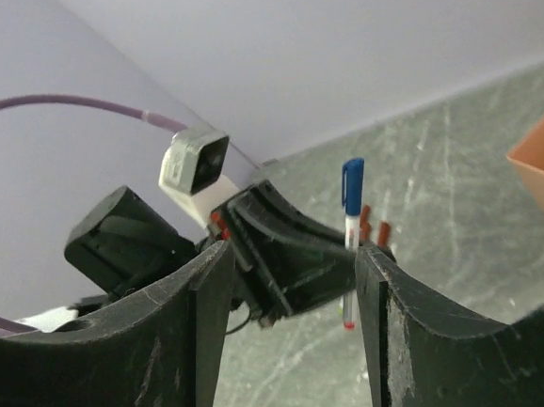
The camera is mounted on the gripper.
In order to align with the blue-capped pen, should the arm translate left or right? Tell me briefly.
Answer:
The blue-capped pen lies to the gripper's right.
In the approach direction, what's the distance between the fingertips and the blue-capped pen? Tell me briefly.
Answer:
The along-axis distance from the fingertips to the blue-capped pen works out to 10.9 centimeters.
